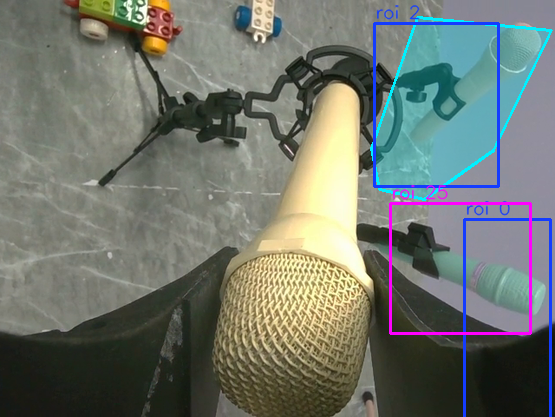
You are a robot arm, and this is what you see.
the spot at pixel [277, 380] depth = 9.1 cm.
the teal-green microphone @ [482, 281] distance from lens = 39.7 cm.
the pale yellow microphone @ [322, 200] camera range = 13.4 cm.
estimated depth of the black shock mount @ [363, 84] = 26.9 cm.
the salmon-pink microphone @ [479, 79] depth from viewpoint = 42.5 cm.
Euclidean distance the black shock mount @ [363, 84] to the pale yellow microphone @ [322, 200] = 16.8 cm.
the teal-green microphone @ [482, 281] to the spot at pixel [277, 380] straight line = 38.3 cm.
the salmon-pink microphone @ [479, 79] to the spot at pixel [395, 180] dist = 28.4 cm.
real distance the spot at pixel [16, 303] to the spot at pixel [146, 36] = 33.4 cm.
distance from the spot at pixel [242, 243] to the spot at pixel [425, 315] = 48.8 cm.
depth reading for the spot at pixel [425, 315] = 7.6 cm.
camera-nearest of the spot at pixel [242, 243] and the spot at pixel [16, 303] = The spot at pixel [16, 303].
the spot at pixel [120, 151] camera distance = 47.4 cm.
